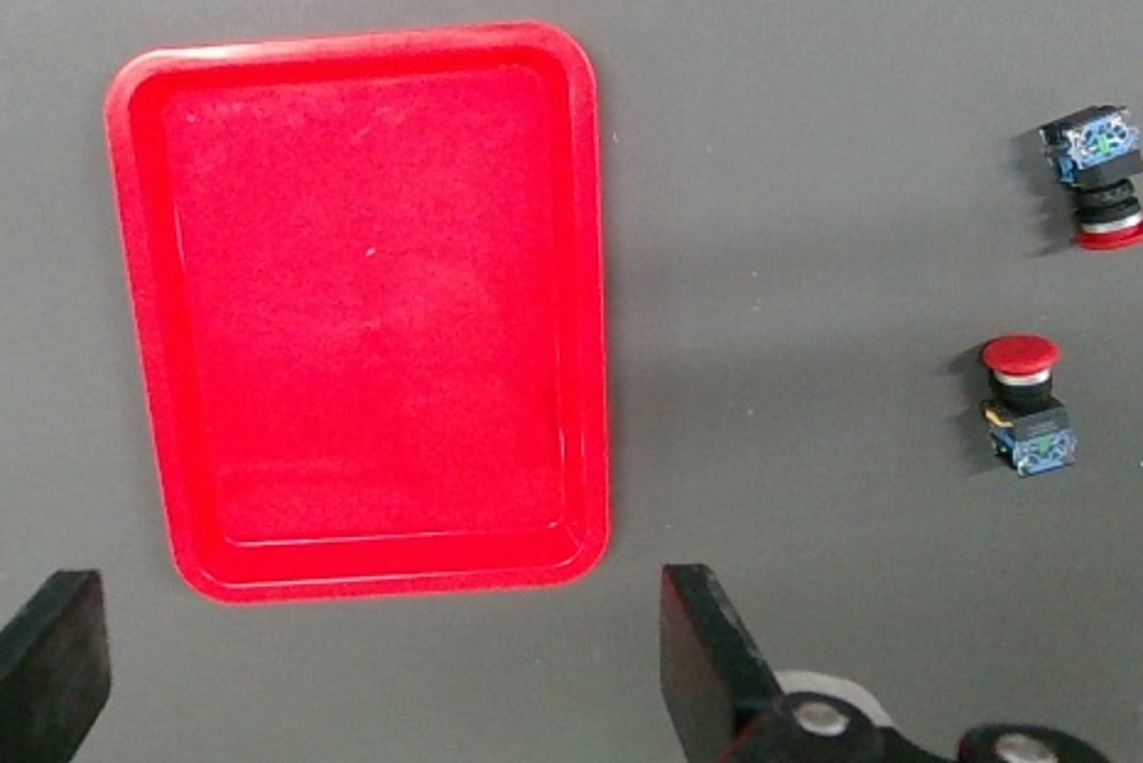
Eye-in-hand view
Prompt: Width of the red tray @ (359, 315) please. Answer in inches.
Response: 10.6 inches

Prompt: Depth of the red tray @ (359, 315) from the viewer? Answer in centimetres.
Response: 56.5 centimetres

